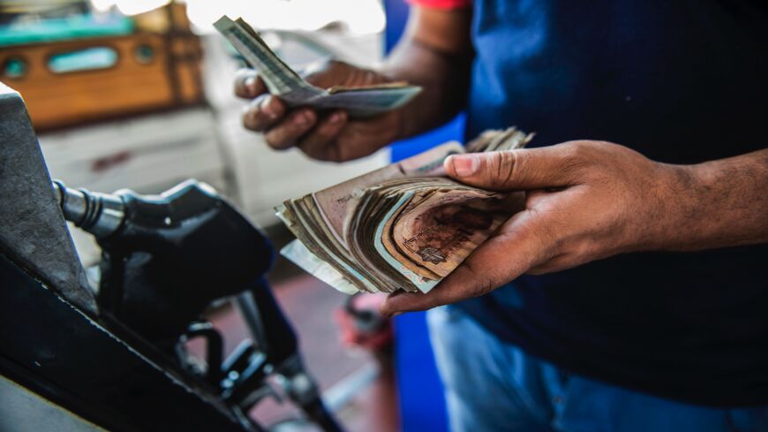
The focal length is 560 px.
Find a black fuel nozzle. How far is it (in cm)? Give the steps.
Location: (167, 253)
Opposite edges: (64, 216), (264, 274)
Size in the image = √((264 - 64)² + (274 - 216)²) = 208 px
Real size ≈ 12.5 cm
Distance = focal length · real size / size in the image = 560 · 12.5 / 208 = 33.7 cm
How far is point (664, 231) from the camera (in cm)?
31.2
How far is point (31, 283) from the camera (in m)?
0.251
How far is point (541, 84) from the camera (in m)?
0.423
